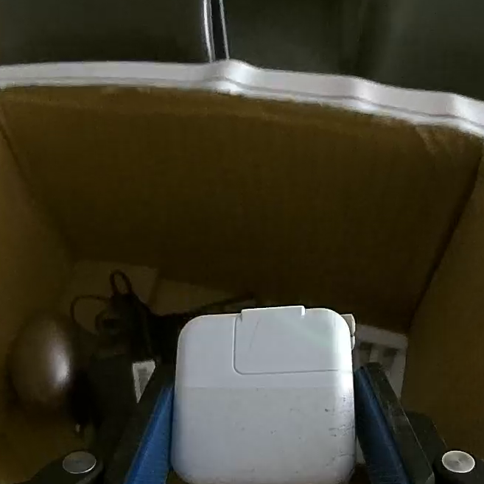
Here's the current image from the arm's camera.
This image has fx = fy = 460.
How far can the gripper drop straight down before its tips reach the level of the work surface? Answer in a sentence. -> I'd estimate 12.4 cm.
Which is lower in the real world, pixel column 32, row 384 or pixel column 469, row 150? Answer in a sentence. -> Pixel column 32, row 384 is lower.
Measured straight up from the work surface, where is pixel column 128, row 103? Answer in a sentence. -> It's 14.8 cm up.
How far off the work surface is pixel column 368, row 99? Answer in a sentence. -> Its height is 0.0 cm.
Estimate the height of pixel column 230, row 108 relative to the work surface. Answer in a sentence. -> It's 14.9 cm up.
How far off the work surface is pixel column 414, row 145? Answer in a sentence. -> Its height is 14.6 cm.
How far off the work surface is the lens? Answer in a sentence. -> The camera is at 25.2 cm.
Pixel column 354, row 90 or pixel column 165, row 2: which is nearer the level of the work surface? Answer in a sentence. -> Pixel column 354, row 90 is lower.
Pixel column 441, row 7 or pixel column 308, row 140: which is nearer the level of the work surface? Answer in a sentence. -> It's pixel column 441, row 7.
